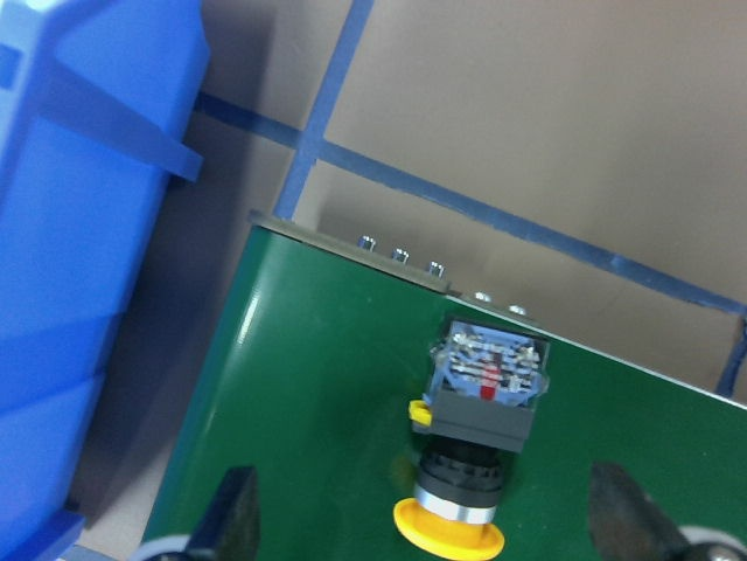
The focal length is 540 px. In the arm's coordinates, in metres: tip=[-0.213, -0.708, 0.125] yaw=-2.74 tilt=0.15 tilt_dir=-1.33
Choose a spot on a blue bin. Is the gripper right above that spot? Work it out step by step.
Blue bin: pixel (102, 75)
Where the gripper would land: (408, 438)
Gap right in the image ~ -0.093 m
Gap up in the image ~ 0.123 m
Image right, in the arm's axes = (cos(yaw), sin(yaw)) = (cos(-2.74), sin(-2.74)) = (-0.920, -0.391)
Image up, in the arm's axes = (-sin(yaw), cos(yaw)) = (0.391, -0.920)
Move = gap right * image right + gap up * image up = -0.093 * (-0.920, -0.391) + 0.123 * (0.391, -0.920) = (0.134, -0.077) m
Target = tip + move = (-0.213, -0.708) + (0.134, -0.077) = (-0.079, -0.785) m
Length of the move = sqrt(0.134**2 + (-0.077)**2) = 0.155 m
Lined up (within 0.02 m)? 0.155 >= 0.02, so no
